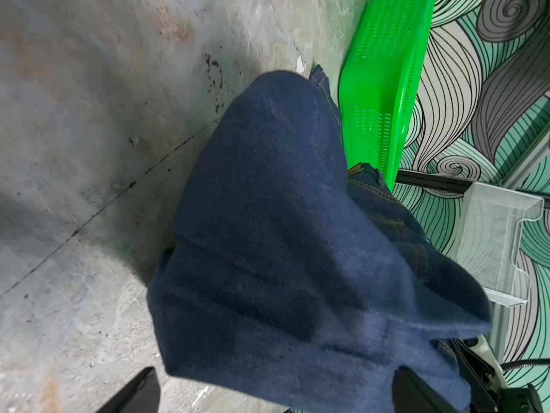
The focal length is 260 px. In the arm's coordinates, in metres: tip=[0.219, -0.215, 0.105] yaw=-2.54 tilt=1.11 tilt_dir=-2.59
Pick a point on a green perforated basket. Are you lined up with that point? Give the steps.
Green perforated basket: pixel (380, 74)
Where the gripper would land if it went straight down: (99, 292)
Gap right in the image ≈ 0.370 m
Gap up in the image ≈ 0.090 m
Image right, in the arm's axes = (cos(yaw), sin(yaw)) = (cos(-2.54), sin(-2.54)) = (-0.824, -0.566)
Image up, in the arm's axes = (-sin(yaw), cos(yaw)) = (0.566, -0.824)
Move = gap right × image right + gap up × image up = 0.370 × (-0.824, -0.566) + 0.090 × (0.566, -0.824) = (-0.254, -0.284) m
Target = tip + move = (0.219, -0.215) + (-0.254, -0.284) = (-0.035, -0.499) m
Distance to move = √((-0.254)² + (-0.284)²) = 0.381 m
Lined up (within 0.02 m)? 0.381 ≥ 0.02, so no
